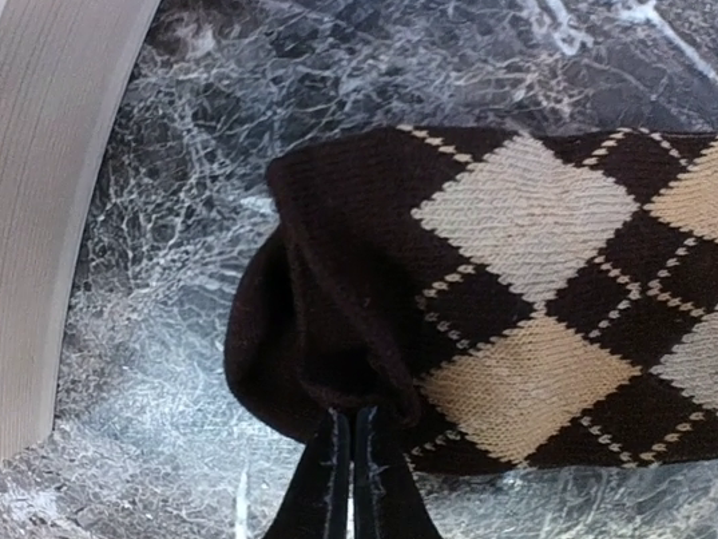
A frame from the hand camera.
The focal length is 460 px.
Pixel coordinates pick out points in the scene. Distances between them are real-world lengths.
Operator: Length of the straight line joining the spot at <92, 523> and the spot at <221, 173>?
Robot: 136 mm
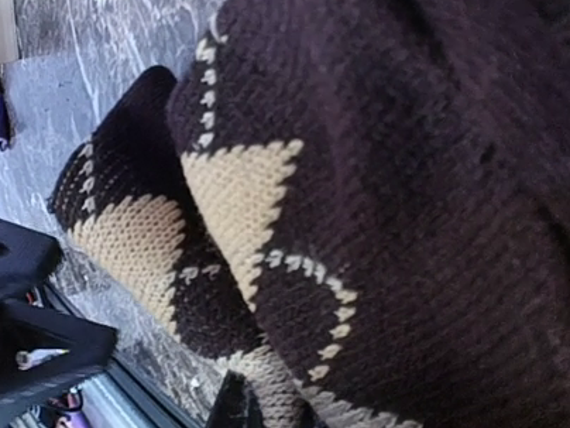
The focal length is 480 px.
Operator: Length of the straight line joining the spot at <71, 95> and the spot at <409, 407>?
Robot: 187 mm
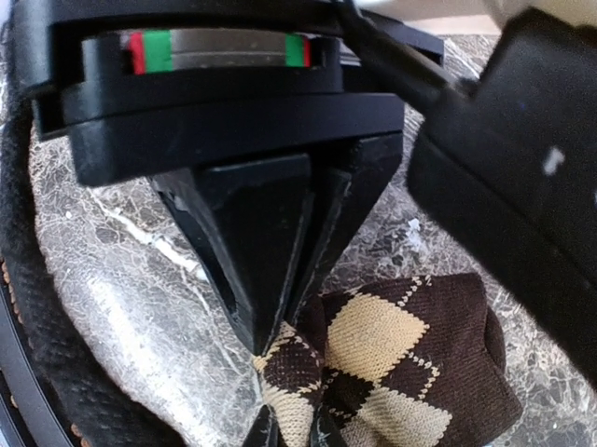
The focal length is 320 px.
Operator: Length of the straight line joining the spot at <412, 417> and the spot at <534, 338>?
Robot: 71 mm
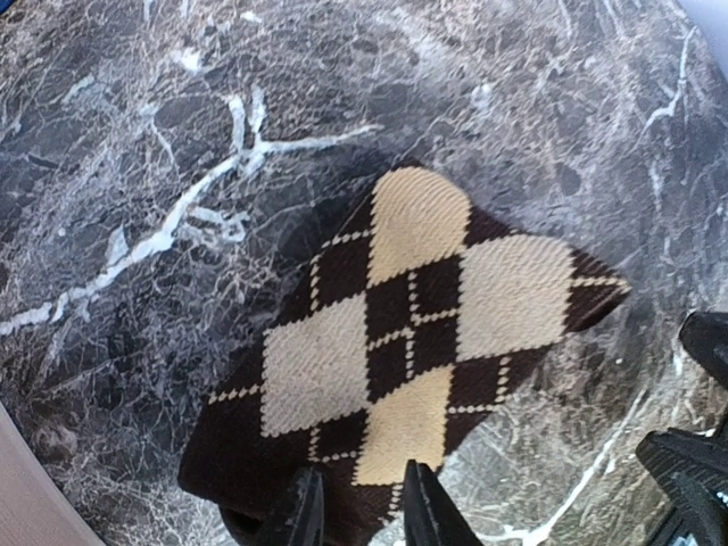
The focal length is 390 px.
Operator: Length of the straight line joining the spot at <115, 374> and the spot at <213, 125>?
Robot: 95 mm
